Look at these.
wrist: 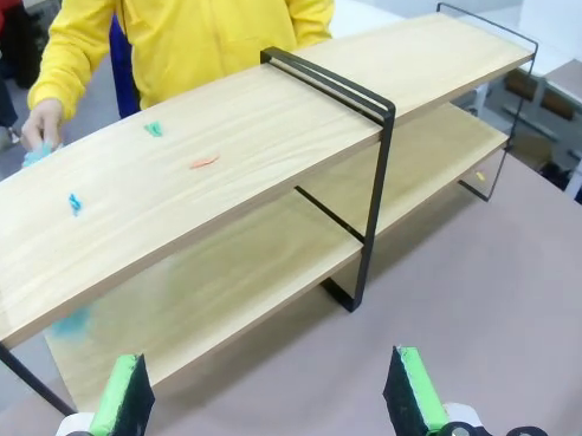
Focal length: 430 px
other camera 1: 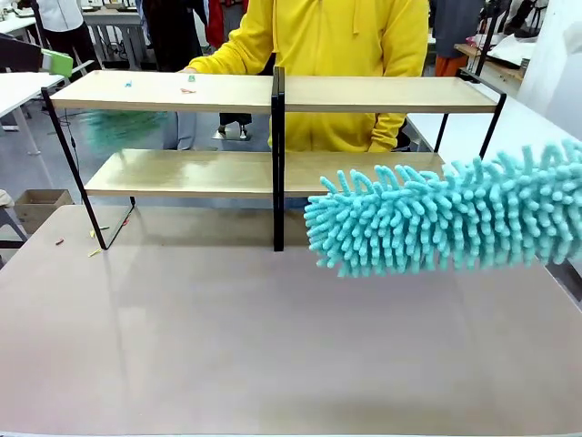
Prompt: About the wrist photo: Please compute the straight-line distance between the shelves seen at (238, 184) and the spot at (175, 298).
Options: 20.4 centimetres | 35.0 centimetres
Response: 20.4 centimetres

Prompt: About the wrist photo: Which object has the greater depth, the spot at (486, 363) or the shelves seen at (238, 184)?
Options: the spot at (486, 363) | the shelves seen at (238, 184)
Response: the spot at (486, 363)

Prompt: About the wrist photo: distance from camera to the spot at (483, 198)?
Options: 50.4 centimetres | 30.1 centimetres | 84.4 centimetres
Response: 84.4 centimetres

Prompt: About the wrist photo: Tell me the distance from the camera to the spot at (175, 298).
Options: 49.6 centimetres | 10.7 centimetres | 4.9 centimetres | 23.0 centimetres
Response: 49.6 centimetres

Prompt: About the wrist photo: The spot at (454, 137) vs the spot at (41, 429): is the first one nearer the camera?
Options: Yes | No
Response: No

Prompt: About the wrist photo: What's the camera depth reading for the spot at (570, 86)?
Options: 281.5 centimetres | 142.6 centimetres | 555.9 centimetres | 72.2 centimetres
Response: 142.6 centimetres

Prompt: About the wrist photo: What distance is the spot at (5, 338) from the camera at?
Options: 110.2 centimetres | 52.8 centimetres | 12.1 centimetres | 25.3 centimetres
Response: 25.3 centimetres

